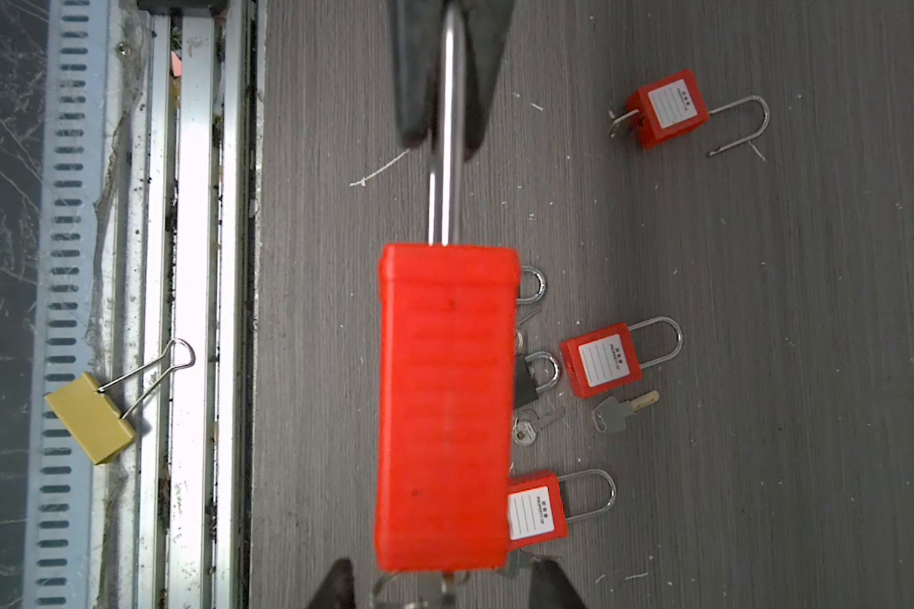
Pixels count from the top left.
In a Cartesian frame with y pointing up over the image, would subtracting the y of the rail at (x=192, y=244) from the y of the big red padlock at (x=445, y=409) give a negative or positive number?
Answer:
Negative.
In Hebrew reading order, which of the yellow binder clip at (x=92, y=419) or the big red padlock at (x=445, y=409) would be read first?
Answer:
The big red padlock.
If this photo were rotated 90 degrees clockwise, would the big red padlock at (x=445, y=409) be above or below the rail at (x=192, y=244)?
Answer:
Below.
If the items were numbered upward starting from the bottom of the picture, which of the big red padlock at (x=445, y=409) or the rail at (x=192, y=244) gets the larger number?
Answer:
The rail.
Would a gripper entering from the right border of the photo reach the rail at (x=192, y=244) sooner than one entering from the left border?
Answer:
No.
